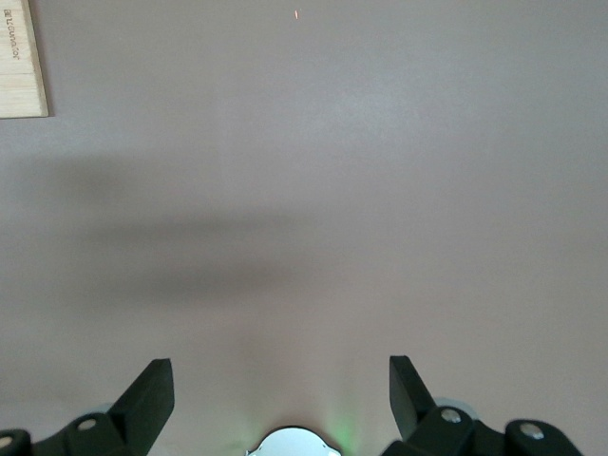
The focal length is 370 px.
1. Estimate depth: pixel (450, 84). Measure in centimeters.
Approx. 58.6 cm.
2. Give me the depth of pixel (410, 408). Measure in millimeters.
Approx. 118 mm.
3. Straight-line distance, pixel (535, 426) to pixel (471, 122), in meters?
Approx. 0.589 m.
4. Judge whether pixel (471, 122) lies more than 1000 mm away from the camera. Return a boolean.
False
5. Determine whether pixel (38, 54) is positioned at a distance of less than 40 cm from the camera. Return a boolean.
False
